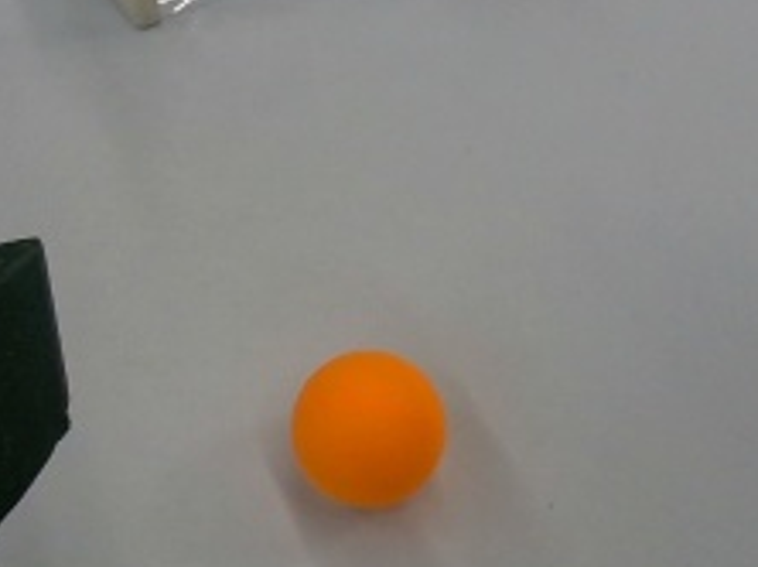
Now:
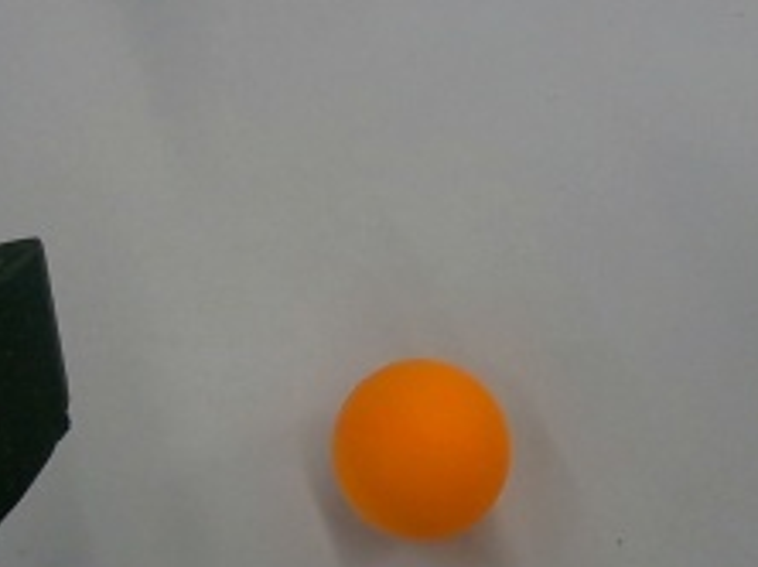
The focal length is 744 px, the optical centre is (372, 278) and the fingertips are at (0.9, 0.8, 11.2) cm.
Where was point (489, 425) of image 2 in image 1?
[427, 404]
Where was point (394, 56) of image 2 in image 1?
[331, 121]
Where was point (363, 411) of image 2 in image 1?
[316, 397]
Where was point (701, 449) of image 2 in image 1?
[624, 430]
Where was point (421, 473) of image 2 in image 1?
[368, 442]
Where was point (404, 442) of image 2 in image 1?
[352, 417]
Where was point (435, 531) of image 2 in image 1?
[385, 496]
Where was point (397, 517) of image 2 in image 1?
[350, 487]
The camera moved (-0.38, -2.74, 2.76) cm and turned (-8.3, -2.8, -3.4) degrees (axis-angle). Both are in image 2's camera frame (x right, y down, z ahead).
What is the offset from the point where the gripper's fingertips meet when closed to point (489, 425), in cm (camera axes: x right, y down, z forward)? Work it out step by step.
Same point in image 1: (427, 404)
Lens distortion: small
Without the rotation = (427, 404) rotated by (8.3, 2.8, 3.4) degrees = (458, 299)
Shift in y = 299 - 425 = -126 px
Pixels from centre = 299 - 278 = 21 px
Depth = (focal length * move down - pixels from centre * move ahead) / shift = (744 * (-2.74) - 21 * 2.76) / (-126) = (-2038.56 - 57.96) / (-126) = -2096.52 / (-126) = 16.6 cm
Right of the camera = (x - centre x) * depth / focal length = (489 - 372) * 16.6 / 744 = 2.6 cm
Down from the camera = (y - centre y) * depth / focal length = (425 - 278) * 16.6 / 744 = 3.3 cm
From the fingertips = (right, down, depth) - fingertips = (2.6, 3.3, 16.6) - (0.9, 0.8, 11.2) = (1.7, 2.5, 5.4) cm
Would closing now pinch that exact spot? no
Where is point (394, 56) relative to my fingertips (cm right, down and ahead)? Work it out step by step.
Same point in image 1: (331, 121)
Lens distortion: small
Without the rotation = (331, 121) rotated by (8.3, 2.8, 3.4) degrees = (380, 3)
Shift in y = 3 - 56 = -53 px
Pixels from centre = 3 - 278 = -275 px
Depth = (focal length * move down - pixels from centre * move ahead) / shift = (744 * (-2.74) - (-275) * 2.76) / (-53) = (-2038.56 - (-759)) / (-53) = -1279.56 / (-53) = 24.1 cm
Right of the camera = (x - centre x) * depth / focal length = (394 - 372) * 24.1 / 744 = 0.7 cm
Down from the camera = (y - centre y) * depth / focal length = (56 - 278) * 24.1 / 744 = -7.2 cm
From the fingertips = (right, down, depth) - fingertips = (0.7, -7.2, 24.1) - (0.9, 0.8, 11.2) = (-0.2, -8.0, 12.9) cm
Would closing now pinch that exact spot? no
